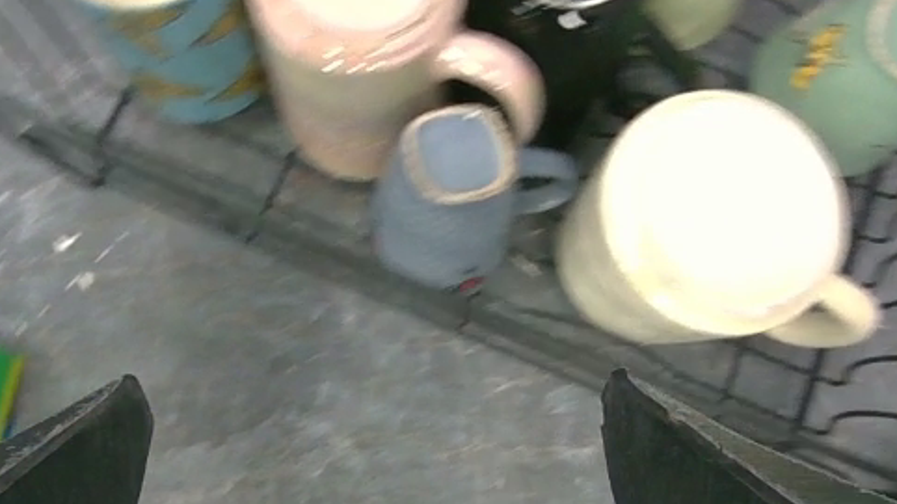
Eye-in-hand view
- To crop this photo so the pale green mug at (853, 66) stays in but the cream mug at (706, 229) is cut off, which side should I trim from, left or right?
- Left
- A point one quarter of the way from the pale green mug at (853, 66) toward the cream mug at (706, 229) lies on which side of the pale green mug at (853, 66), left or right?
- Left
